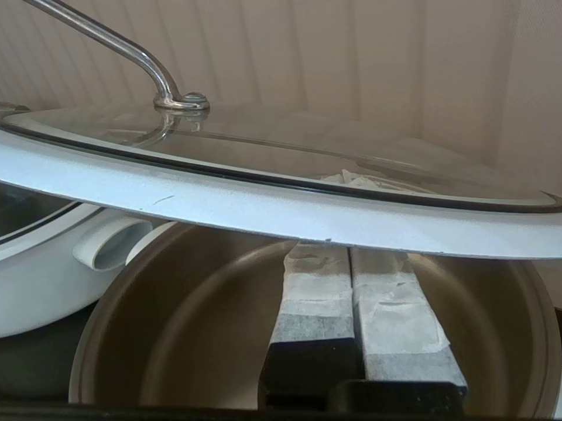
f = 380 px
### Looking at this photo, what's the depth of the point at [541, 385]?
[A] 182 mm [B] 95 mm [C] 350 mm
A

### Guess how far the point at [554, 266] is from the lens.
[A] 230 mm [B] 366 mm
B

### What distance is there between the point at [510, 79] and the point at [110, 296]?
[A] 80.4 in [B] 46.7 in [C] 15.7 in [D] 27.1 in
C

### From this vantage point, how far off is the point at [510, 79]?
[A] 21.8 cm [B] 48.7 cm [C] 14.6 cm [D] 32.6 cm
D

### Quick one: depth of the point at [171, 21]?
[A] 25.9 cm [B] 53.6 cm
B

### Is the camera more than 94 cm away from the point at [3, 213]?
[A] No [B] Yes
A

